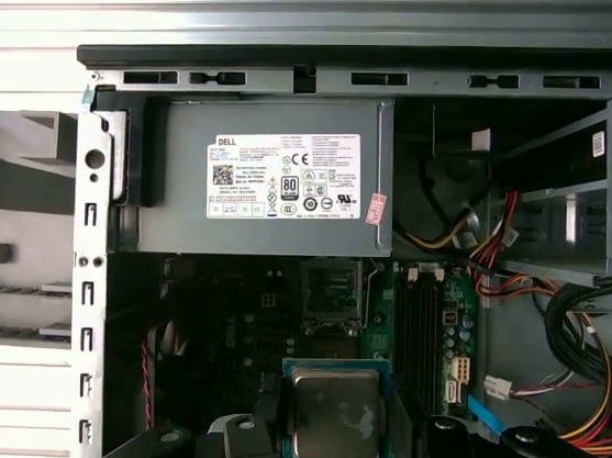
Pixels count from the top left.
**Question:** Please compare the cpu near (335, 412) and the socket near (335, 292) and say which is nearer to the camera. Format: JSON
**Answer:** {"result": "cpu"}

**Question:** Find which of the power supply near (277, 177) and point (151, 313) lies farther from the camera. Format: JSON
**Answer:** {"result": "point (151, 313)"}

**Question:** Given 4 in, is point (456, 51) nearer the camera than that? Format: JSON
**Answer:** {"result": false}

